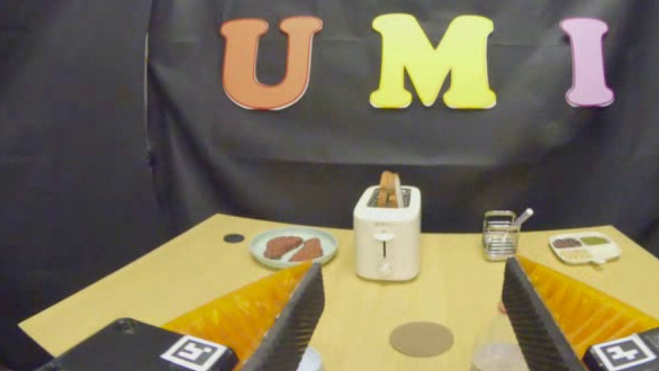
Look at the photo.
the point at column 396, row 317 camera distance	54.7 centimetres
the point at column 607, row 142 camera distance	83.4 centimetres
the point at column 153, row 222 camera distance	116.7 centimetres
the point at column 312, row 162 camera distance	103.9 centimetres
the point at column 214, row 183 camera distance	114.8 centimetres
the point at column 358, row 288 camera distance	65.2 centimetres
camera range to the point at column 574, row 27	78.4 centimetres
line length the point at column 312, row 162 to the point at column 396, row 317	60.2 centimetres
